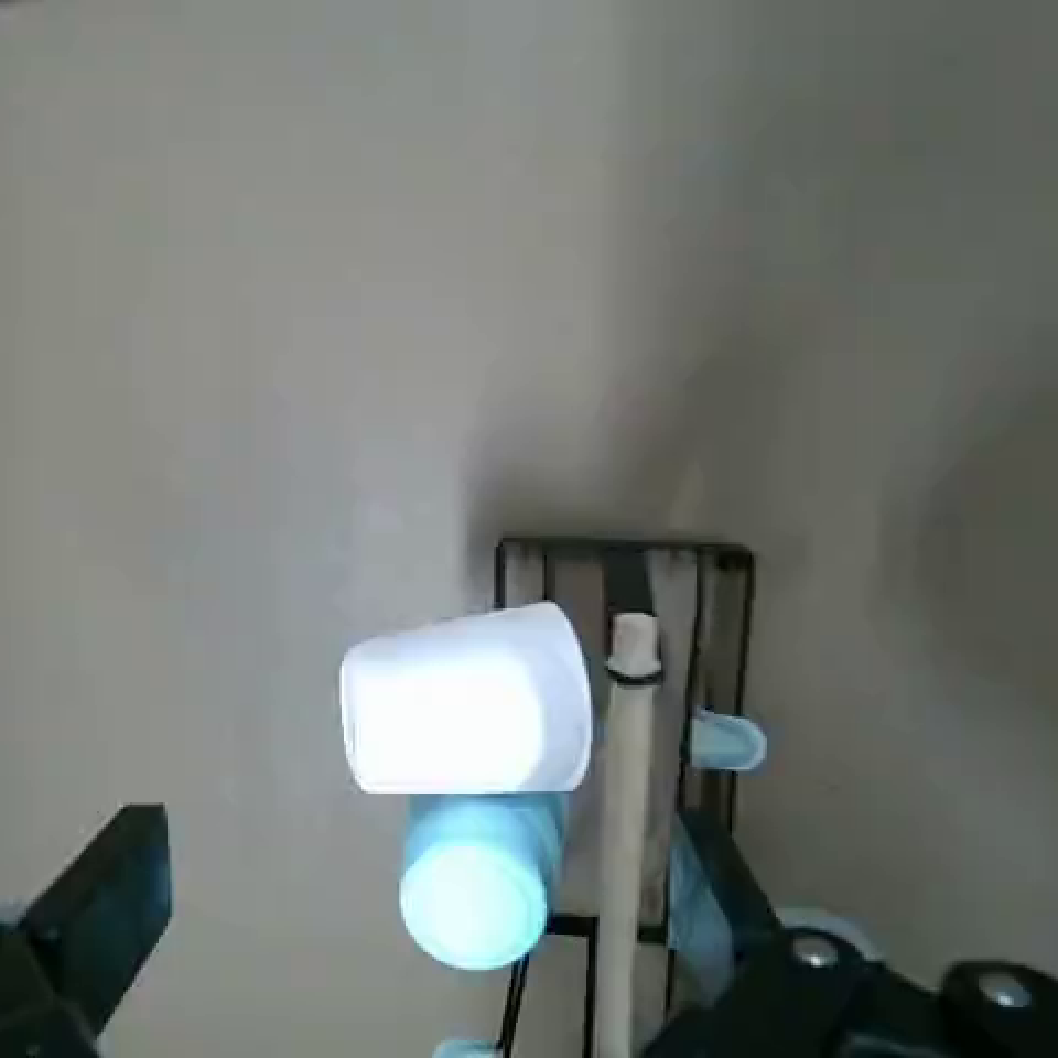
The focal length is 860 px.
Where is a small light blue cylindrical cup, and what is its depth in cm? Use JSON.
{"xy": [479, 854], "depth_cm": 31.7}
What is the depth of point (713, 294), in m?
0.42
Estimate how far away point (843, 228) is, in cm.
40.4
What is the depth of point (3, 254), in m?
0.47
